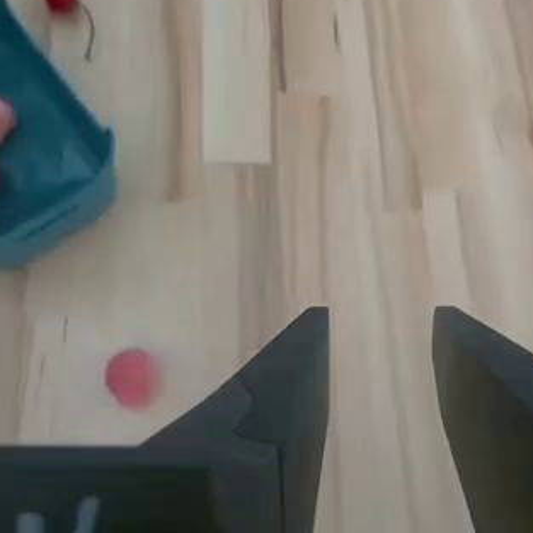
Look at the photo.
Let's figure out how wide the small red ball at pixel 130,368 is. 2.5cm
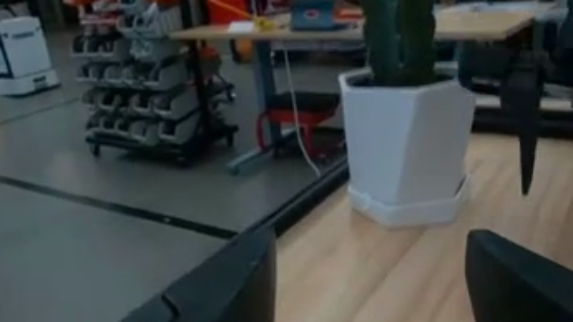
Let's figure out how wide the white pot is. 11.5cm
